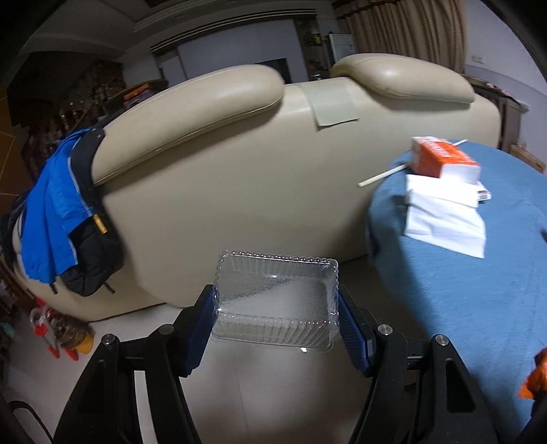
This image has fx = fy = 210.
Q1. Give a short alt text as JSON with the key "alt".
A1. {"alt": "A black gripper holding a clear ridged container in front of a cream sofa, beside a table with a blue cloth"}

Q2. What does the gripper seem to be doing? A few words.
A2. holding a clear plastic container

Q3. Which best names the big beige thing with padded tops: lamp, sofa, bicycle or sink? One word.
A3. sofa

Q4. I'm trying to tell which is farther from the camera, pixel (218, 173) or pixel (443, 152). Answer in a sentence.
A4. Pixel (218, 173) is farther.

Q5. Tell me the distance from the viewpoint to the white straw at (383, 175). Tell me briefly.
A5. About 0.341m.

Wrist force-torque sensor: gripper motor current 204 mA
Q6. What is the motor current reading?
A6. 204 mA

Q7. Pixel (284, 68) vs pixel (147, 125): how much deeper into the scene is the first? Tell me briefly.
A7. Close to 2.773m.

Q8. From the viewpoint of this shot, is pixel (381, 94) under 0.63m away?
A8. yes

